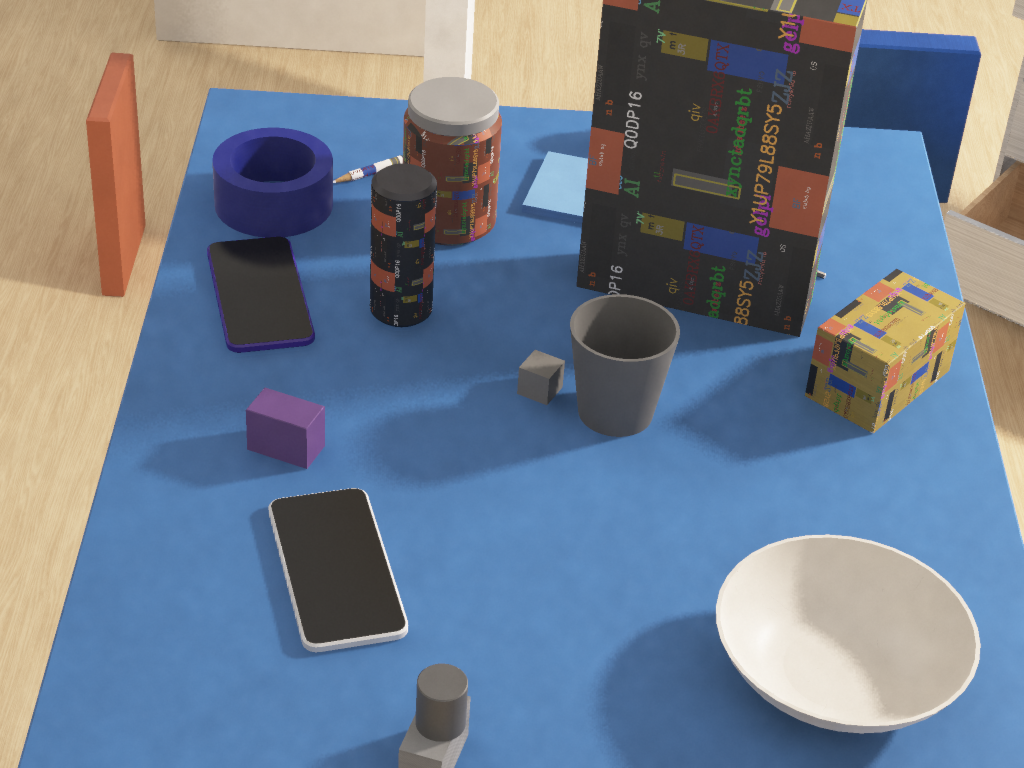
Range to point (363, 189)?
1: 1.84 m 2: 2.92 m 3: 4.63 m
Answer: 1
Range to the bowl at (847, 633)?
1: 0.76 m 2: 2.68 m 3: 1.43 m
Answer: 3
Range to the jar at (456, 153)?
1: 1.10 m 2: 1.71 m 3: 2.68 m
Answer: 2
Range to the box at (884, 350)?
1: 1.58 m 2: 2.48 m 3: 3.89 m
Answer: 1
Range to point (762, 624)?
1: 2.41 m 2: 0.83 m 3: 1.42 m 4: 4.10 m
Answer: 3
